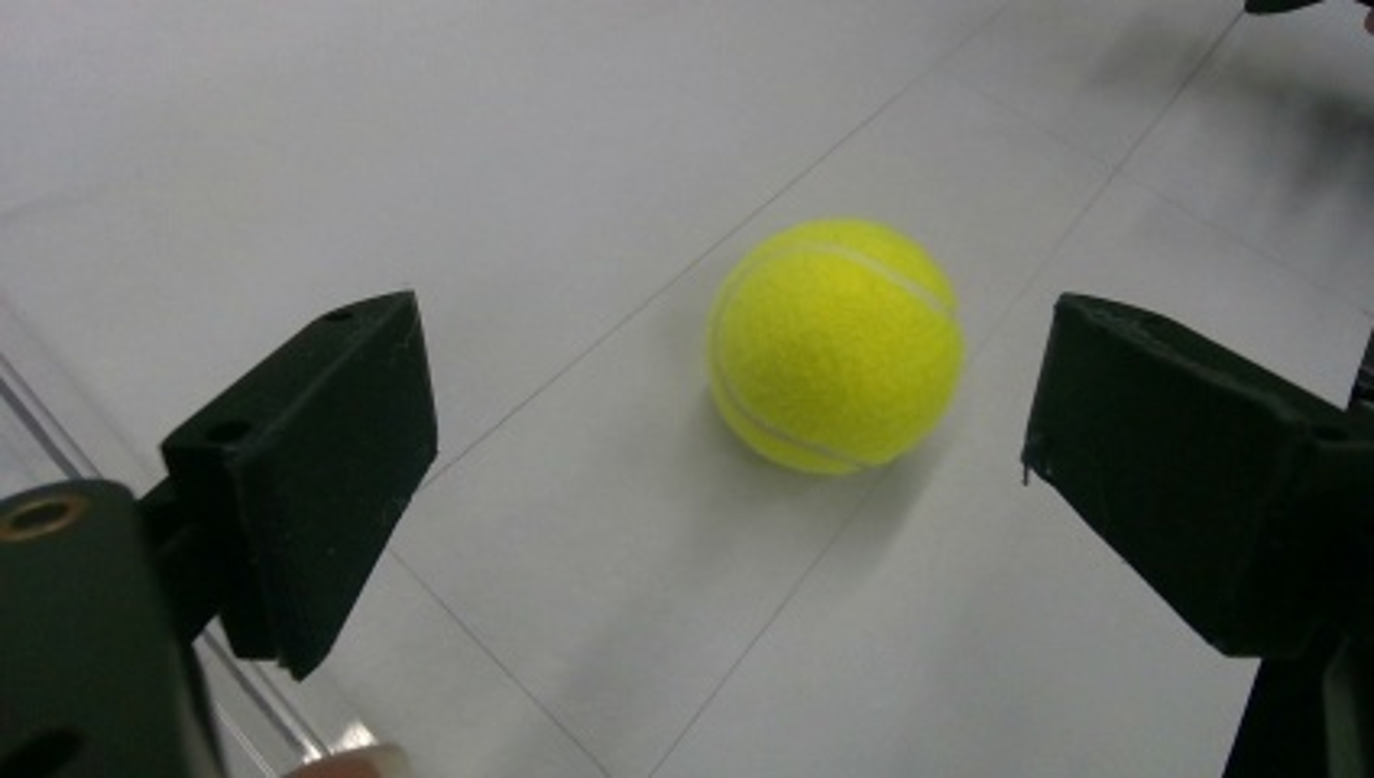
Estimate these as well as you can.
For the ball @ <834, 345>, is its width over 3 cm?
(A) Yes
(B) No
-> A
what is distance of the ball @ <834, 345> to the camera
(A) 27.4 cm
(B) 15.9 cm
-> B
